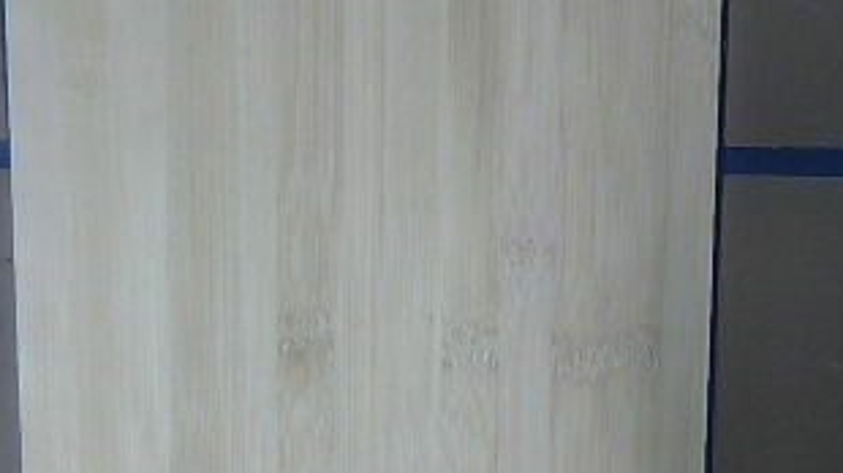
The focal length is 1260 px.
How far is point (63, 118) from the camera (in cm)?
43.0
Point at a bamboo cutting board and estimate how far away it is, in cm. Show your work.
Position in the image: (365, 148)
Opposite edges: (19, 326), (704, 344)
Apparent size = sqrt((704 - 19)^2 + (344 - 326)^2) = 685 px
Physical size ≈ 24.0 cm
Depth = focal length * physical size / apparent size = 1260 * 24.0 / 685 = 44.1 cm
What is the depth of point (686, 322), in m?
0.442
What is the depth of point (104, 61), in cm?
42.8
